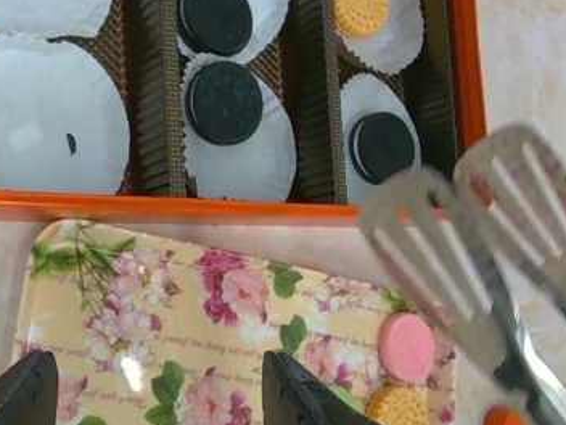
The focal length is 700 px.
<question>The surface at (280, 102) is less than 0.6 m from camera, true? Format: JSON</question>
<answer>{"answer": true}</answer>
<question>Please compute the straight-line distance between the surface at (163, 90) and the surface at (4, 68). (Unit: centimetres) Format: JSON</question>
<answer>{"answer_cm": 7.8}</answer>
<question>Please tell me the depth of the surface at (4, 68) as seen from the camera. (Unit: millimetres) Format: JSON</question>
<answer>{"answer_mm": 325}</answer>
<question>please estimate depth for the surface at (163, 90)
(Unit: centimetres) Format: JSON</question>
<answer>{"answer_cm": 34.1}</answer>
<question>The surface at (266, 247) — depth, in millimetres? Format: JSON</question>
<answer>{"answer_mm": 418}</answer>
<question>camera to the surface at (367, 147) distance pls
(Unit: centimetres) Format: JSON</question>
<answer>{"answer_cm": 46.0}</answer>
